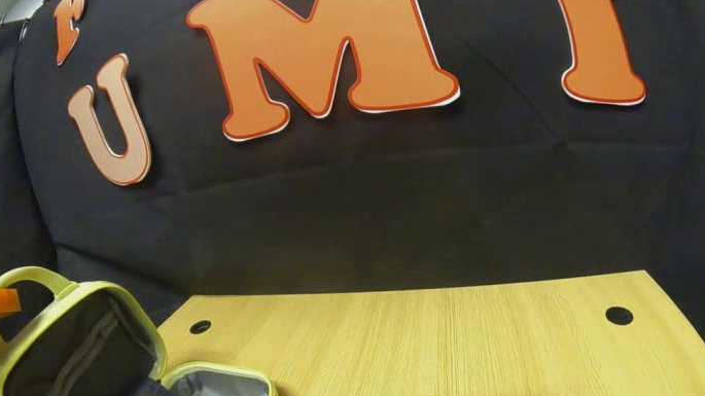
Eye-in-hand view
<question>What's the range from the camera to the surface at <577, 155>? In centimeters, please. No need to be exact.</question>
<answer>about 42 cm</answer>
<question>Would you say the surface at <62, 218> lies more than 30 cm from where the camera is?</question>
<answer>yes</answer>
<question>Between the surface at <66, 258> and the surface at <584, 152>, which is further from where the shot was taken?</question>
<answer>the surface at <66, 258></answer>
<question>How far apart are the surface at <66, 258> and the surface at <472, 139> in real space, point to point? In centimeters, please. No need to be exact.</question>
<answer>about 97 cm</answer>
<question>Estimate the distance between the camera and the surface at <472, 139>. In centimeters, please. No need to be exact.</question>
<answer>about 44 cm</answer>
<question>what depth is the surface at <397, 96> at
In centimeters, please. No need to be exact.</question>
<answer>about 43 cm</answer>
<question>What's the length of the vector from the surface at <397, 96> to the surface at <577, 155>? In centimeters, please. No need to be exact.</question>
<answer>about 29 cm</answer>
